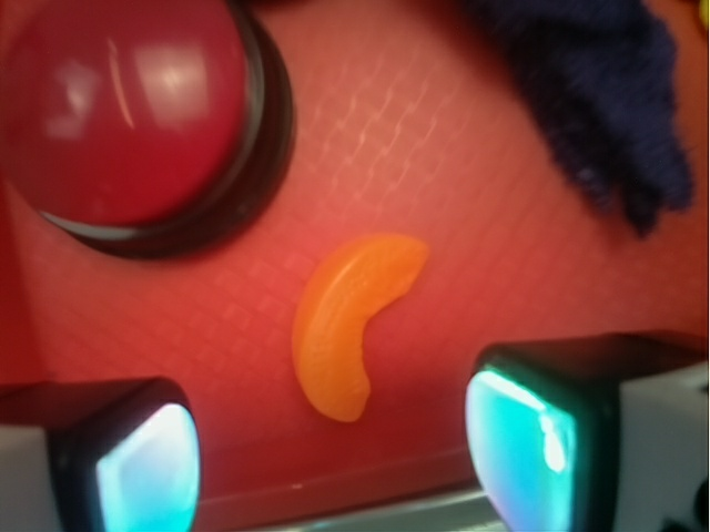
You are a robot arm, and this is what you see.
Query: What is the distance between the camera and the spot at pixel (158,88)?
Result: Looks like 83 mm.
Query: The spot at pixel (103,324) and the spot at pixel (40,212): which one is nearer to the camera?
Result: I'd say the spot at pixel (40,212).
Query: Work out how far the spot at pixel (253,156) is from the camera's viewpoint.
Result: Its depth is about 98 mm.
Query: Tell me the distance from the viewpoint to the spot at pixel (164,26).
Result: It's about 83 mm away.
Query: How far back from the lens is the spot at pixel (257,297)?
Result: Around 114 mm.
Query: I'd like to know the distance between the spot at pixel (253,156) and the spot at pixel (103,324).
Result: Looks like 73 mm.
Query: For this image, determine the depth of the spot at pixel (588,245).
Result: 114 mm.
